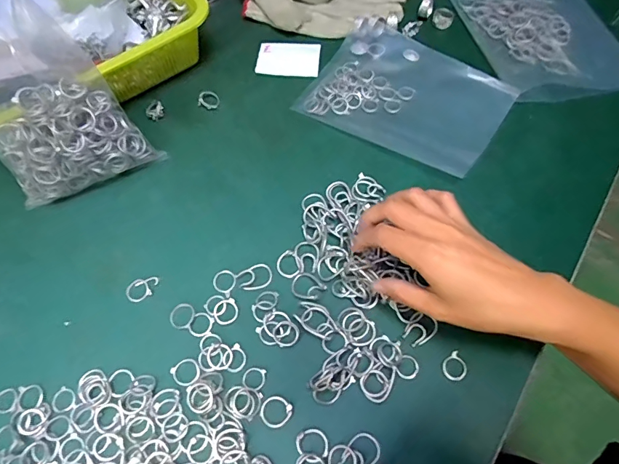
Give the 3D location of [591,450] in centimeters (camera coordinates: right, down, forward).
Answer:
(59.7, 46.2, 91.6)

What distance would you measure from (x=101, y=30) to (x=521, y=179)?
466mm

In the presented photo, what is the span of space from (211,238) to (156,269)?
0.057m

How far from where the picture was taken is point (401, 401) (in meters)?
0.332

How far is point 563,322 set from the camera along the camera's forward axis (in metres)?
0.276

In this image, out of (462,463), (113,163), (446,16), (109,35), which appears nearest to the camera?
(462,463)

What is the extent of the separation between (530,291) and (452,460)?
5.45 inches

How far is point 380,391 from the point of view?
333mm

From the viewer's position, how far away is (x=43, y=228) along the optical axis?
1.392 ft

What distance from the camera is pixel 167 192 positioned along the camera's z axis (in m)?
0.443

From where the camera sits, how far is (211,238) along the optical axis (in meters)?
0.410

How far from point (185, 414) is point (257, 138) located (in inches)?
10.92

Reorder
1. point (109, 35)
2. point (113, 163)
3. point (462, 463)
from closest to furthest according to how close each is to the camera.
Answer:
1. point (462, 463)
2. point (113, 163)
3. point (109, 35)

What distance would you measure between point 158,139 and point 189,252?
0.143 meters

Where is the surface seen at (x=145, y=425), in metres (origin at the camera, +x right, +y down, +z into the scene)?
(-0.126, 0.148, 0.332)

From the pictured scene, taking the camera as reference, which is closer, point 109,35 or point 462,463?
point 462,463

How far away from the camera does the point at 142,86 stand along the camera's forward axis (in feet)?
1.613

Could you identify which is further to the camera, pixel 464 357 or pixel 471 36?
pixel 471 36

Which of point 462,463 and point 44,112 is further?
point 44,112

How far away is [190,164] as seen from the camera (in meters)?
0.455

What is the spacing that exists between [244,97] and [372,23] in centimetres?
17.3

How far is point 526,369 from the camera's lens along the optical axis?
0.330 metres

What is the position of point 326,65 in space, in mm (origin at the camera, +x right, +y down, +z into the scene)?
(20, -192, 500)
